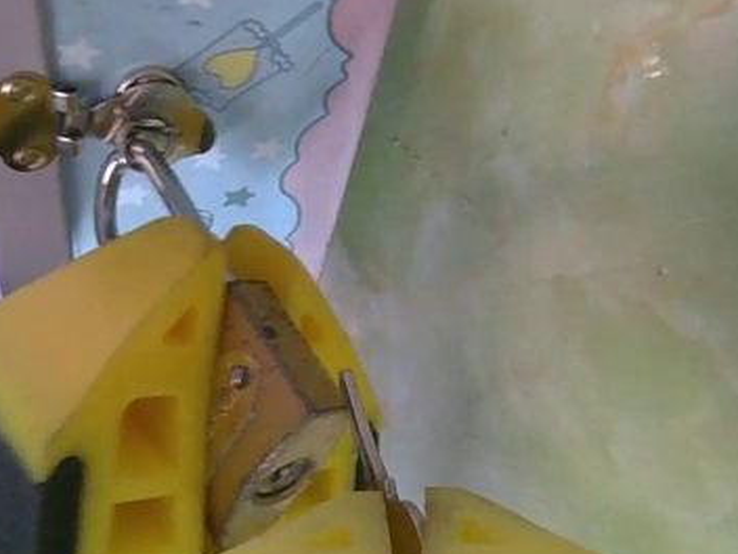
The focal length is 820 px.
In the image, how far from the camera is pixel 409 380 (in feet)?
0.649

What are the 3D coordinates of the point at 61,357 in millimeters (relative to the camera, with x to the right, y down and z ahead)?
(-40, 10, 109)

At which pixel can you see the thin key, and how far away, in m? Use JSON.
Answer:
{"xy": [405, 531], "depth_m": 0.084}

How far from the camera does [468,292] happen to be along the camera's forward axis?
0.164 m

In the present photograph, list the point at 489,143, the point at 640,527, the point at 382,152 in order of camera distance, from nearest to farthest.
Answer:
1. the point at 640,527
2. the point at 489,143
3. the point at 382,152

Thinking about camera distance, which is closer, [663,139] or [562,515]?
[663,139]

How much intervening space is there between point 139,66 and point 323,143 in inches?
1.92

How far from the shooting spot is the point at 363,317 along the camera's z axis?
0.219 metres

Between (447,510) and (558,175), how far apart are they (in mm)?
66

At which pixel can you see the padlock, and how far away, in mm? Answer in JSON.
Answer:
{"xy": [263, 414], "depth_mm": 112}

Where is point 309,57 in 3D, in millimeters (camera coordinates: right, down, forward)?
(-11, -42, 155)

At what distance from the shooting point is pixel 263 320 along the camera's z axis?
117 millimetres

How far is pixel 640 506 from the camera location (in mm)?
126

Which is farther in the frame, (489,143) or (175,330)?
(489,143)

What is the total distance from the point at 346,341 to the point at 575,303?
0.038 m

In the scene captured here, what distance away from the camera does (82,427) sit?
10.4 cm

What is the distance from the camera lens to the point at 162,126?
0.146 meters

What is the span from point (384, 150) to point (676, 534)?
105 mm

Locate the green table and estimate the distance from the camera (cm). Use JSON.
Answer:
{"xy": [720, 131], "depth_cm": 9.9}

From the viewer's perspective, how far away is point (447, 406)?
182mm
